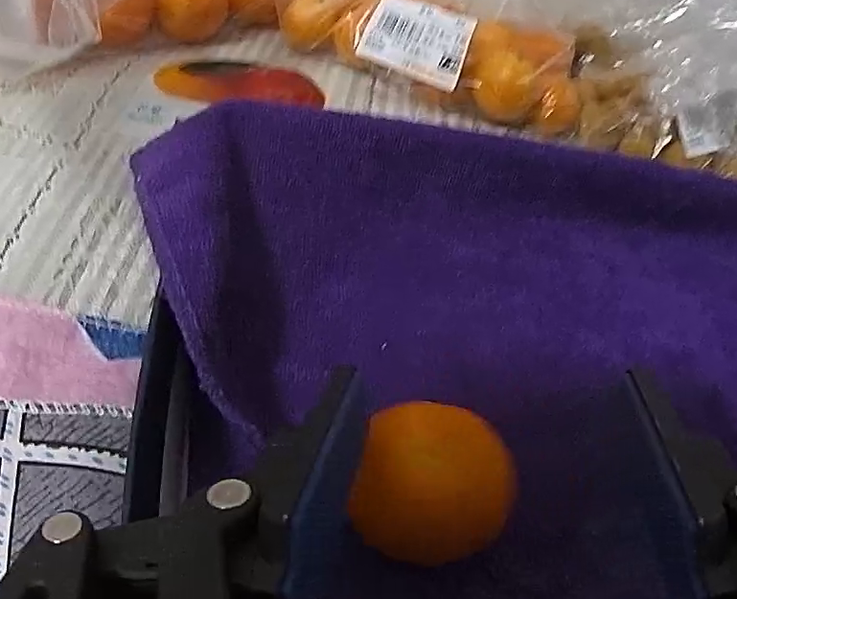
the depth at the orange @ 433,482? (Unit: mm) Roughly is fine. 124
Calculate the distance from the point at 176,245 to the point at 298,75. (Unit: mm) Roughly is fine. 159
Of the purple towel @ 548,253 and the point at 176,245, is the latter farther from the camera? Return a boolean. False
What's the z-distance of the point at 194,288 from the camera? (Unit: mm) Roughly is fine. 143
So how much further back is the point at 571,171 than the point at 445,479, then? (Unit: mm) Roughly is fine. 92
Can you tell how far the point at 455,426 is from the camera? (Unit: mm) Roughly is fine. 133
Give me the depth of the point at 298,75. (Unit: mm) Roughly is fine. 275
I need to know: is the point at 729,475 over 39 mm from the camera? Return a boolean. True
